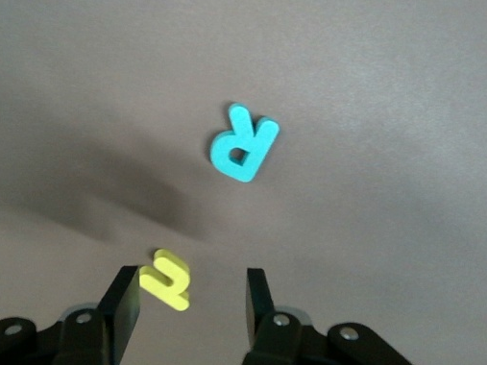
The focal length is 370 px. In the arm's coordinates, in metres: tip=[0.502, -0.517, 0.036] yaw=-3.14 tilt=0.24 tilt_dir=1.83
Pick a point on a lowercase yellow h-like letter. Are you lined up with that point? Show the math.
Lowercase yellow h-like letter: at (165, 279)
Going straight down, the gripper lands at: (191, 247)
Offset right in the picture ≈ -0.015 m
Offset up in the picture ≈ -0.018 m
Picture right, in the arm's axes = (cos(yaw), sin(yaw)) = (cos(-3.14), sin(-3.14)) = (-1.000, -0.002)
Picture up, in the arm's axes = (-sin(yaw), cos(yaw)) = (0.002, -1.000)
Move = offset right × picture right + offset up × picture up = -0.015 × (-1.000, -0.002) + (-0.018) × (0.002, -1.000) = (0.015, 0.018) m
New position = tip + move = (0.502, -0.517) + (0.015, 0.018) = (0.517, -0.499) m
Distance to move = √(0.015² + 0.018²) = 0.023 m
Lined up (within 0.02 m)? 0.023 ≥ 0.02, so no
